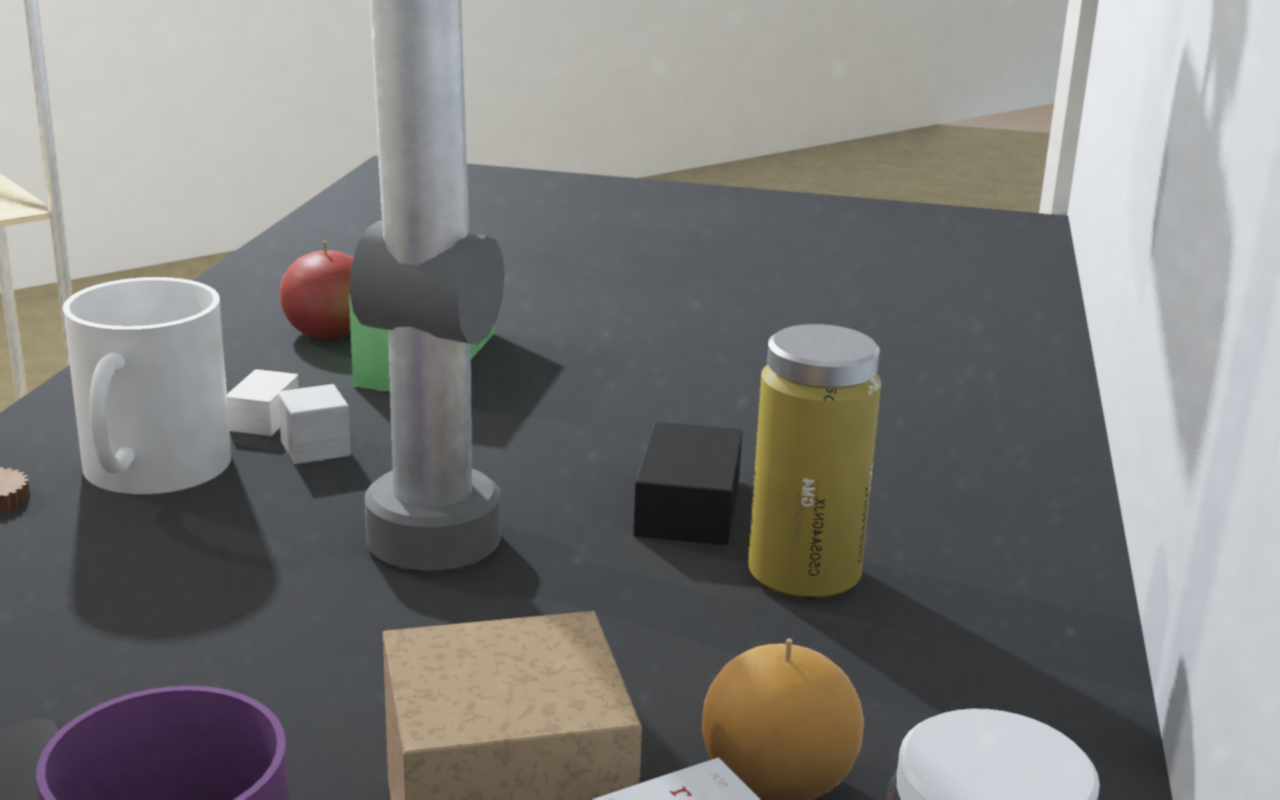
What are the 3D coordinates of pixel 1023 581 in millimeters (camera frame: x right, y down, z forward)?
(217, 103, 888)

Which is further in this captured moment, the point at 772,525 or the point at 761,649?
the point at 772,525

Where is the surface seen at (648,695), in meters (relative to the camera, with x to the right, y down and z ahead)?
(0.004, 0.145, 0.771)

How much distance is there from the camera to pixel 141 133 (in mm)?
3409

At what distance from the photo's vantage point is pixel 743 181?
170.94 inches

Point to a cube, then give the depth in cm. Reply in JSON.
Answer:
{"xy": [314, 424], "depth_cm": 98.8}

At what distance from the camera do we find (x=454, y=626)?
0.67 metres

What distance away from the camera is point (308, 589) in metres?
0.85

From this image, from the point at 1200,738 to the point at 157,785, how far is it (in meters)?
0.43

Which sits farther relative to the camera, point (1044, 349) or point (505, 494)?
point (1044, 349)

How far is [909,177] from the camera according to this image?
4441mm

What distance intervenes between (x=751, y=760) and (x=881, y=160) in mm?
4087

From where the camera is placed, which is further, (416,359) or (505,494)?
(505,494)

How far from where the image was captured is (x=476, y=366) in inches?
45.45

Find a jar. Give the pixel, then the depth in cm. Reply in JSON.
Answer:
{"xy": [814, 460], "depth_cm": 82.1}

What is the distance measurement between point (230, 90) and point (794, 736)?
3121mm

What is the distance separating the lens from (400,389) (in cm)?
84.8

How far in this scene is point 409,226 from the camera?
806mm

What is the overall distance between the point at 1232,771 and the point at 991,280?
2.692ft
